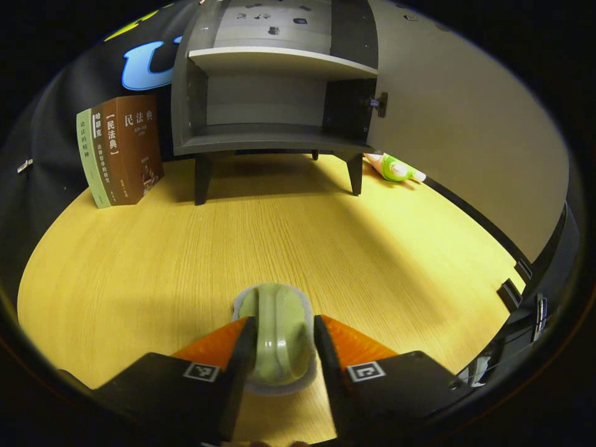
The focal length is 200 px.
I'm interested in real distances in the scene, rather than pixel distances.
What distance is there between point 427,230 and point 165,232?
1.665 feet

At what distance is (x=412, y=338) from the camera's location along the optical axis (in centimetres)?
17.4

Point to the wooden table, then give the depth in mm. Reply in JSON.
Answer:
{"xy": [166, 248], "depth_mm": 250}

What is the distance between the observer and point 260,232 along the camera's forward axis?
0.31 meters

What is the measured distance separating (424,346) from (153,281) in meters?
0.36

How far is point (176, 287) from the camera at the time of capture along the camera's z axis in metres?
0.20

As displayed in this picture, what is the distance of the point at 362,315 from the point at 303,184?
13.81 inches

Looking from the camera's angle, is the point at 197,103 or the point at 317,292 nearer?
the point at 317,292

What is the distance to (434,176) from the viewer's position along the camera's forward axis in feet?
0.72

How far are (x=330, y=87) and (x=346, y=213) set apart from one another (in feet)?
1.39

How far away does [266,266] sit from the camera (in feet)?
0.83

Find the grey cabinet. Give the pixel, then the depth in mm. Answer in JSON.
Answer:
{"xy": [272, 141], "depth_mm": 291}

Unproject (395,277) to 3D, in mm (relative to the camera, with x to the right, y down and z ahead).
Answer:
(142, 88, 254)

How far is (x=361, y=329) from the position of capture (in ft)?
0.61

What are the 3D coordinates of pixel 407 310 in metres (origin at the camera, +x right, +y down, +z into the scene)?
(0.146, 0.127, 0.208)

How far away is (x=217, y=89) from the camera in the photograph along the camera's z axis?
1.289 feet

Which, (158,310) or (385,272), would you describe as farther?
(385,272)

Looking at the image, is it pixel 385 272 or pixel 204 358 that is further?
pixel 385 272

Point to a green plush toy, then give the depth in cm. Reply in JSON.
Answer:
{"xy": [396, 169], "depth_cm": 45.2}

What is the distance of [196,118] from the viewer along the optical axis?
0.33m
